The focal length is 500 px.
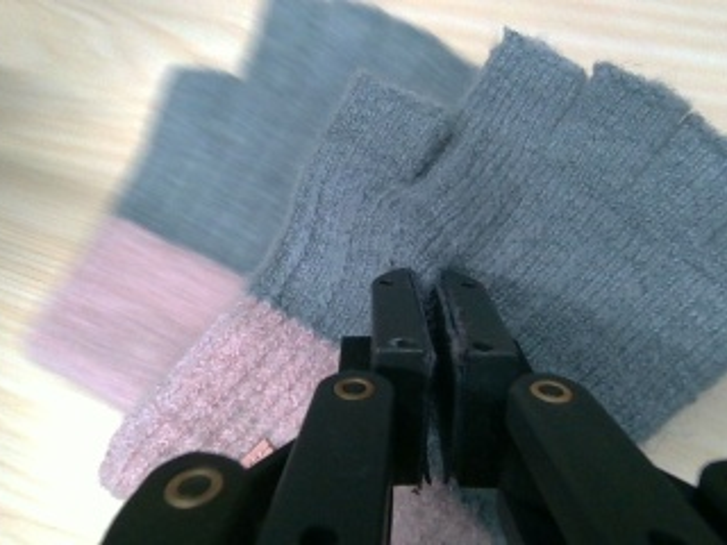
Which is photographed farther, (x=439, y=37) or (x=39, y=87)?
(x=39, y=87)

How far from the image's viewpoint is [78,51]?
208 millimetres

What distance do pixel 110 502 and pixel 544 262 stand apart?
15.5 cm

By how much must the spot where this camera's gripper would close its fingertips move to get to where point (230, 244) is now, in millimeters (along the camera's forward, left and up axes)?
(49, 54, 16)

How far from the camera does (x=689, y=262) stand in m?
0.098

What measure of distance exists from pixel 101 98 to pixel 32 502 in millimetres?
151

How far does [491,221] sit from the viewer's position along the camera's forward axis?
10.1 cm

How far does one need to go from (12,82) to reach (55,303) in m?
0.102

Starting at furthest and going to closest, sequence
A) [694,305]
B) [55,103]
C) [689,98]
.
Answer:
[55,103]
[689,98]
[694,305]

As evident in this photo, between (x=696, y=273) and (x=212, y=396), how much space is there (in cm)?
10.1

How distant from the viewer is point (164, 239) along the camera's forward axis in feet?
0.541

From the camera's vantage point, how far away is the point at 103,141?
0.638 ft

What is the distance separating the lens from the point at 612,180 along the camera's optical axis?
0.103 meters

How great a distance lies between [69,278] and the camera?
7.17 inches

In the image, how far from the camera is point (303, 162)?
0.165 meters

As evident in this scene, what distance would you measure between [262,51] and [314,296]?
0.397 feet

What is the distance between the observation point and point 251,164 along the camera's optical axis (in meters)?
0.167

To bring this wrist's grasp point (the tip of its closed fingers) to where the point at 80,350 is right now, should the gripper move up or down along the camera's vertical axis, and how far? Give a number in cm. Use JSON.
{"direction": "down", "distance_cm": 2.1}

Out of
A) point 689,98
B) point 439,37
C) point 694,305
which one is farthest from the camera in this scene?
point 439,37

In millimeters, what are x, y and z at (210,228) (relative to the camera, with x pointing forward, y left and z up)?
(163, 50, 15)

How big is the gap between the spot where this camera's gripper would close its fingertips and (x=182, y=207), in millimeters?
95

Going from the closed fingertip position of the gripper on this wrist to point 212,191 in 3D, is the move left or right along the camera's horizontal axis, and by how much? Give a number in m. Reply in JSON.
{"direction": "left", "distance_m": 0.062}

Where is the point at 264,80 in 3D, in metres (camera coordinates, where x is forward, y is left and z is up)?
(0.177, 0.035, 0.069)

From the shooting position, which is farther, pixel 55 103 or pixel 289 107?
pixel 55 103

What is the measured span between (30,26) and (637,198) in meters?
0.249

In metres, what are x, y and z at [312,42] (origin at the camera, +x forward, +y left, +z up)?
(0.175, 0.018, 0.082)

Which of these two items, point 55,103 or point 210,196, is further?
point 55,103
